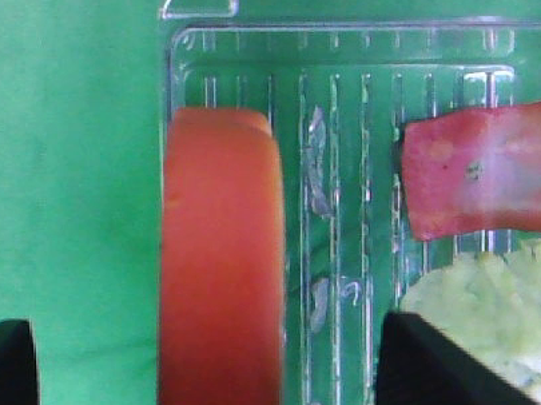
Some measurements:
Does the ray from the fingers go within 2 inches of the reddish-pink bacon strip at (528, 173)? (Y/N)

N

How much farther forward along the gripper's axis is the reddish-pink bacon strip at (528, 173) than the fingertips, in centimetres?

approx. 10.2 centimetres

